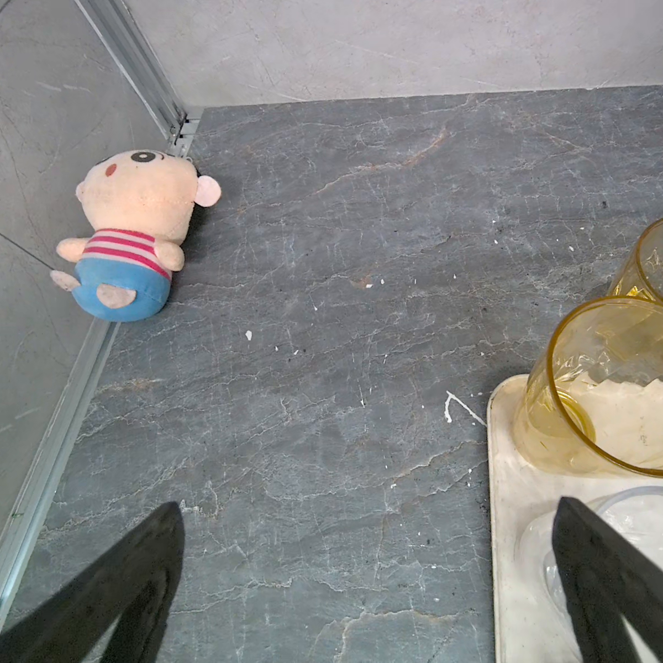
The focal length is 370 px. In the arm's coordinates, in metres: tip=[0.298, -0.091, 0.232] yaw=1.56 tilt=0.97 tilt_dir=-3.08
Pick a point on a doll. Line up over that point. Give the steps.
Doll: at (133, 230)
Where the gripper would land: (396, 530)
Gap right in the picture ≈ -0.244 m
Gap up in the picture ≈ 0.244 m
Picture right, in the arm's axes = (cos(yaw), sin(yaw)) = (cos(1.56), sin(1.56)) = (0.011, 1.000)
Picture up, in the arm's axes = (-sin(yaw), cos(yaw)) = (-1.000, 0.011)
Move = gap right · picture right + gap up · picture up = -0.244 · (0.011, 1.000) + 0.244 · (-1.000, 0.011) = (-0.247, -0.241) m
Target = tip + move = (0.298, -0.091) + (-0.247, -0.241) = (0.051, -0.332) m
Distance to move = √((-0.247)² + (-0.241)²) = 0.345 m
Lined up to begin with (within 0.02 m)? 0.345 ≥ 0.02, so no
